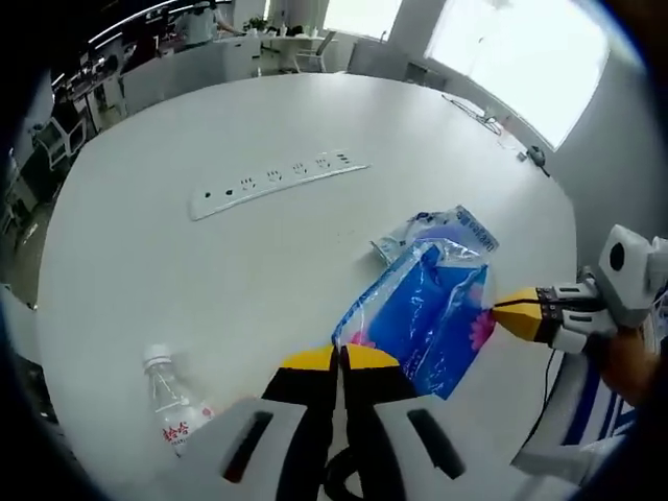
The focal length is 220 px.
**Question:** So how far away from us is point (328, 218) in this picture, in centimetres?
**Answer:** Looks like 28.7cm.

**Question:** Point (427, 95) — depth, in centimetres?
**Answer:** Roughly 84.2cm.

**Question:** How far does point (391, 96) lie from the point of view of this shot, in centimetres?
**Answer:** Point (391, 96) sits about 65.9cm away.

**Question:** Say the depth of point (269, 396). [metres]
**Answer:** Looks like 0.064m.

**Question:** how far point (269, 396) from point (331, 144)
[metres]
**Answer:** Straight line: 0.404m.

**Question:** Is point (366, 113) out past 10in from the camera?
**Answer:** yes

